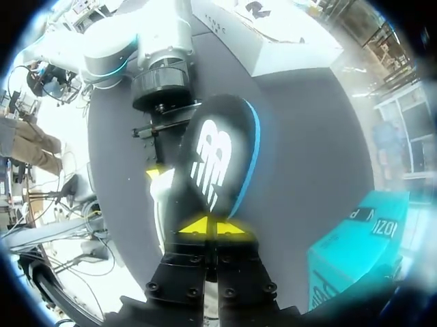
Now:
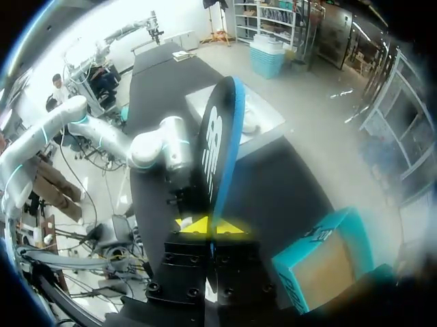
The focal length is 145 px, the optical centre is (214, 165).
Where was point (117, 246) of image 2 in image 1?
[94, 200]
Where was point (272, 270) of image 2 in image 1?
[303, 265]
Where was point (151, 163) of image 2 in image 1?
[117, 66]
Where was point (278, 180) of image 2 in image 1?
[330, 123]
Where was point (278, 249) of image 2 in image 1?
[319, 234]
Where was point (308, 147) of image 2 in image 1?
hidden
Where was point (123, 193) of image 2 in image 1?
hidden
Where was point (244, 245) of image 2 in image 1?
on the gripper
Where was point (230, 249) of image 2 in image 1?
on the gripper
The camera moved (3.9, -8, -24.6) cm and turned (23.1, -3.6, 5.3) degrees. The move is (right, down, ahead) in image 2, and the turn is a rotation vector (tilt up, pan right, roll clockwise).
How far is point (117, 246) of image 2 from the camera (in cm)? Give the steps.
Match in image 1: (94, 200)
Lens distortion: too large to triangulate
Depth by eye: about 88.2 cm
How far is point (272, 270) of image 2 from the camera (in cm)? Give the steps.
Match in image 1: (303, 265)
Lens distortion: too large to triangulate
Depth by eye: about 34.6 cm
